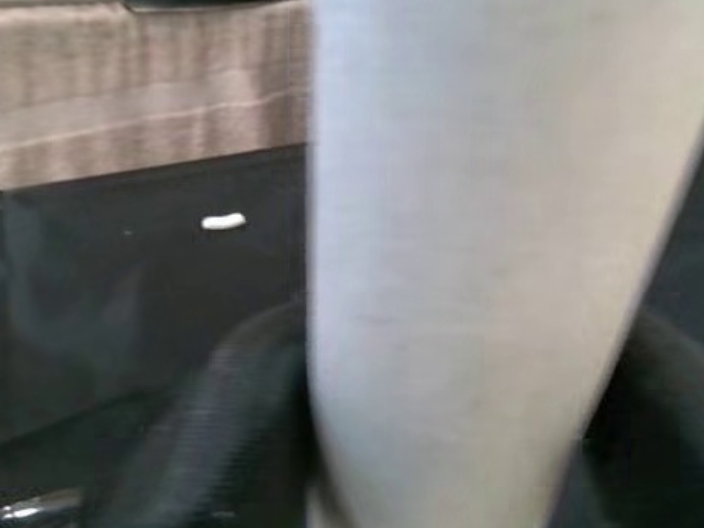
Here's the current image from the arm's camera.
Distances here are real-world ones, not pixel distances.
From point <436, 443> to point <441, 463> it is 0.3 cm.
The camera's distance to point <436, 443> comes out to 6.5 cm.
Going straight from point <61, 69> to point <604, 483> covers 67.0 cm.
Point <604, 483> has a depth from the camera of 7.2 cm.
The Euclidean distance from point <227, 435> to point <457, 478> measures 2.6 cm.
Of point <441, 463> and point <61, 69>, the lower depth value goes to point <441, 463>.
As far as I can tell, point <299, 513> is 7.5 cm from the camera.
